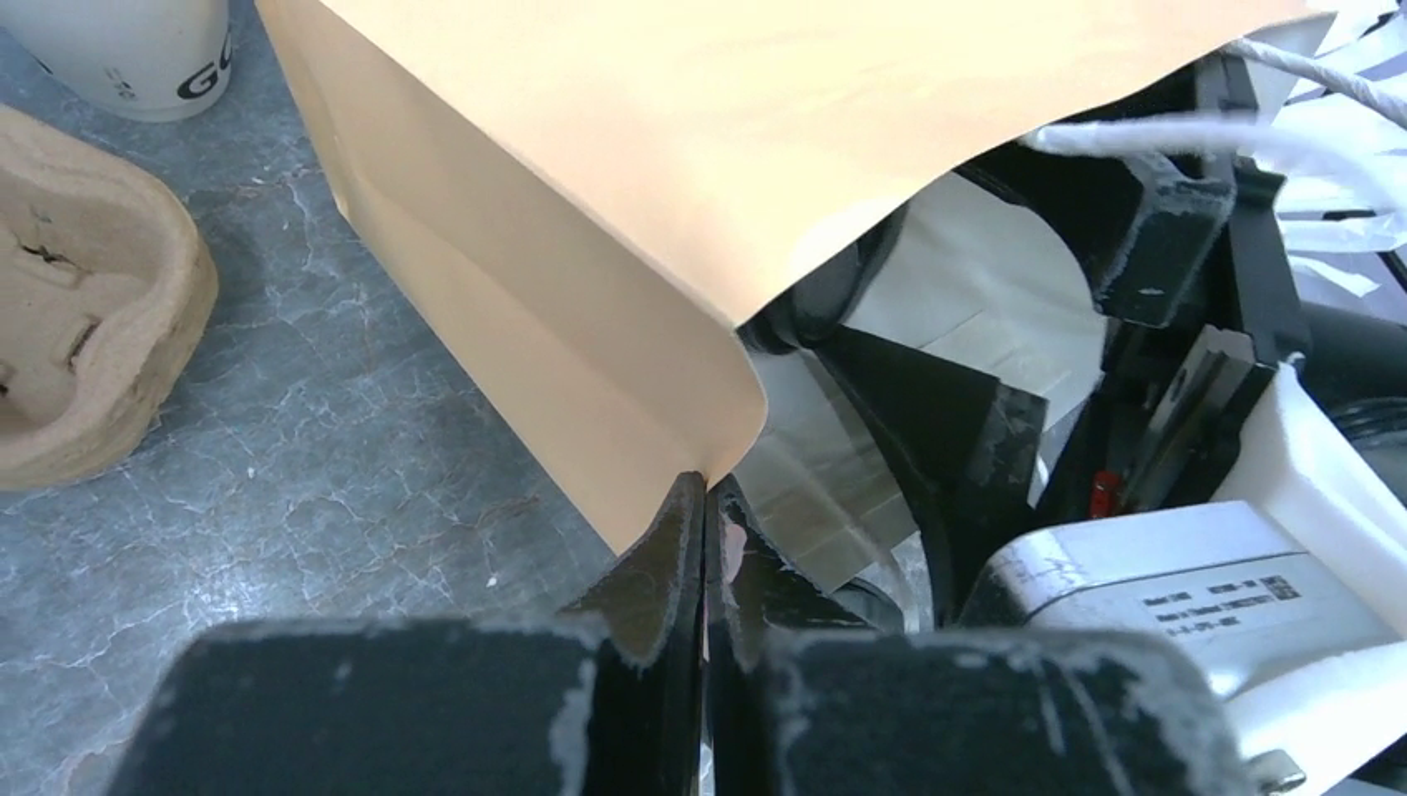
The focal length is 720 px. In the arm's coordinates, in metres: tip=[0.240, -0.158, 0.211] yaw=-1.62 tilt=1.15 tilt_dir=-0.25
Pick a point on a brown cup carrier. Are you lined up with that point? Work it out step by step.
Brown cup carrier: pixel (105, 257)
Spot straight below the gripper: (523, 531)
Gap right in the picture ≈ -0.154 m
Gap up in the picture ≈ 0.088 m
Picture right, in the arm's axes = (cos(yaw), sin(yaw)) = (cos(-1.62), sin(-1.62)) = (-0.049, -0.999)
Picture up, in the arm's axes = (-sin(yaw), cos(yaw)) = (0.999, -0.049)
Move = gap right * picture right + gap up * picture up = -0.154 * (-0.049, -0.999) + 0.088 * (0.999, -0.049) = (0.095, 0.150) m
Goal = tip + move = (0.240, -0.158) + (0.095, 0.150) = (0.335, -0.008) m
Distance to move = sqrt(0.095^2 + 0.150^2) = 0.178 m
Lined up (within 0.02 m)? 0.178 >= 0.02, so no
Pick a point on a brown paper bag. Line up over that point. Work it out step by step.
Brown paper bag: pixel (608, 161)
Spot straight below the gripper: (523, 531)
Gap right in the picture ≈ -0.032 m, ignoring height (the point only appears right of the landing spot because of the viewpoint)
Gap up in the picture ≈ 0.052 m
Picture right, in the arm's axes = (cos(yaw), sin(yaw)) = (cos(-1.62), sin(-1.62)) = (-0.049, -0.999)
Picture up, in the arm's axes = (-sin(yaw), cos(yaw)) = (0.999, -0.049)
Move = gap right * picture right + gap up * picture up = -0.032 * (-0.049, -0.999) + 0.052 * (0.999, -0.049) = (0.054, 0.029) m
Goal = tip + move = (0.240, -0.158) + (0.054, 0.029) = (0.294, -0.129) m
Distance to move = sqrt(0.054^2 + 0.029^2) = 0.061 m
Lined up before the move (within 0.02 m)? 0.061 >= 0.02, so no
